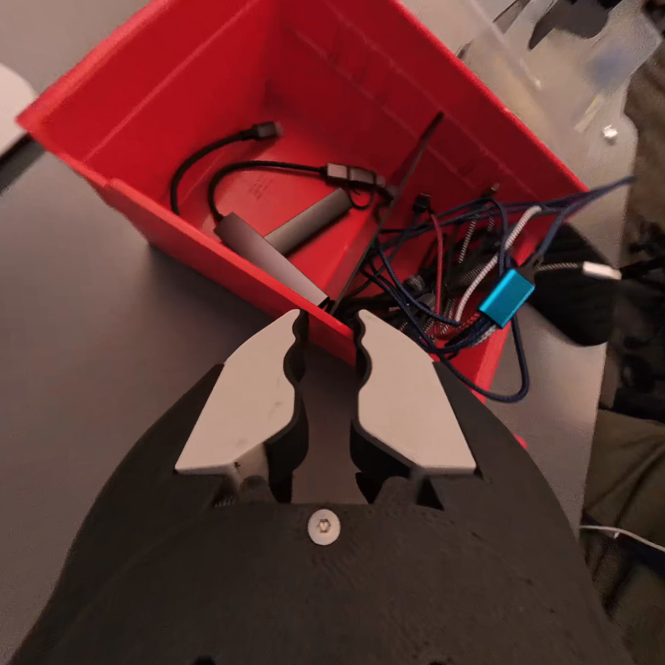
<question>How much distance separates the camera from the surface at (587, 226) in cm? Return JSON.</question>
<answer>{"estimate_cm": 39.5}</answer>
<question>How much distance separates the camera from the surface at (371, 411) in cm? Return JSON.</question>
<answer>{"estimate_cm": 7.6}</answer>
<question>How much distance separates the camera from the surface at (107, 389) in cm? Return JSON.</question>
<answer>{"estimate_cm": 18.3}</answer>
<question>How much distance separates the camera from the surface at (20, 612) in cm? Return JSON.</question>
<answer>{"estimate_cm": 15.4}</answer>
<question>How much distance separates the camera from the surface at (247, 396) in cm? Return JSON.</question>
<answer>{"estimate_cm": 8.1}</answer>
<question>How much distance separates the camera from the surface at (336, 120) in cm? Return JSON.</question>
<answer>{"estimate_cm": 24.8}</answer>
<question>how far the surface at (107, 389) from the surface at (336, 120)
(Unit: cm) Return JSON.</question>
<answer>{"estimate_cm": 27.9}</answer>
